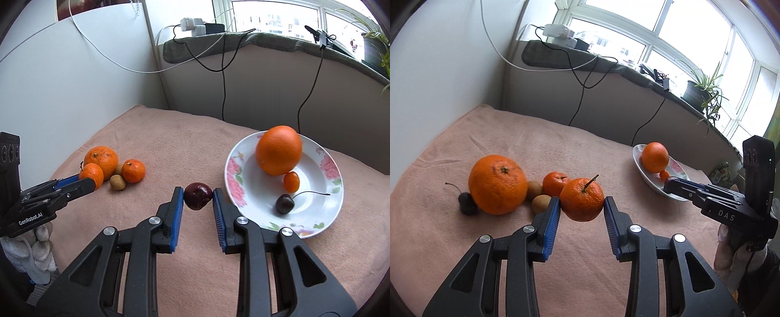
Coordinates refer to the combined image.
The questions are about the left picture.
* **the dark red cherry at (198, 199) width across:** 2 cm
